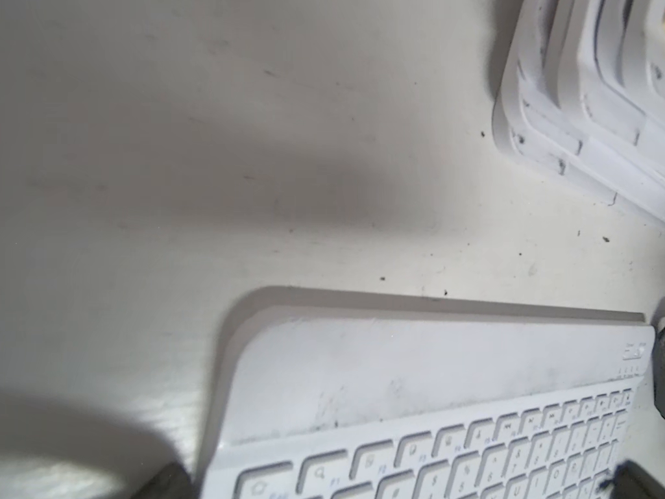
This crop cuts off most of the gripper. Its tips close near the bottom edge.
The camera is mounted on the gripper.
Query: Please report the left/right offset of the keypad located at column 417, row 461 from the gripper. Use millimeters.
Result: 6 millimeters right
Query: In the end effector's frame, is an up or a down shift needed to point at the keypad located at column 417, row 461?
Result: down
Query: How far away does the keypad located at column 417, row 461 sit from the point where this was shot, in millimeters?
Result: 136 millimeters
